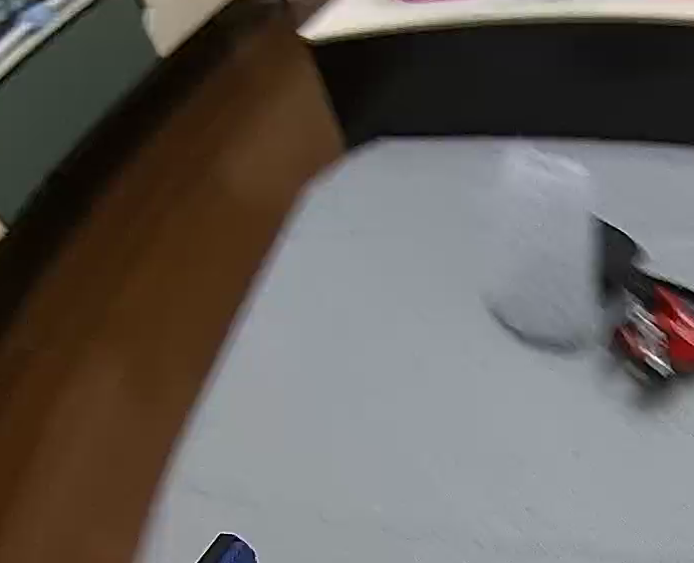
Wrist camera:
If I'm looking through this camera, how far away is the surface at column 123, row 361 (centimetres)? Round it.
That's 95 centimetres.
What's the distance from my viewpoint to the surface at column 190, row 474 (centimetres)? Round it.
Somewhere near 32 centimetres.
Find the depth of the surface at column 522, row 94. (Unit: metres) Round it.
0.39 metres, roughly.
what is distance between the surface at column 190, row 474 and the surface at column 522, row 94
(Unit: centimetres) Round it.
It's about 31 centimetres.
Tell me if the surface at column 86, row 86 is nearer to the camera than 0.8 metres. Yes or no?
no
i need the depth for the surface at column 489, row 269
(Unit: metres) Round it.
About 0.34 metres.
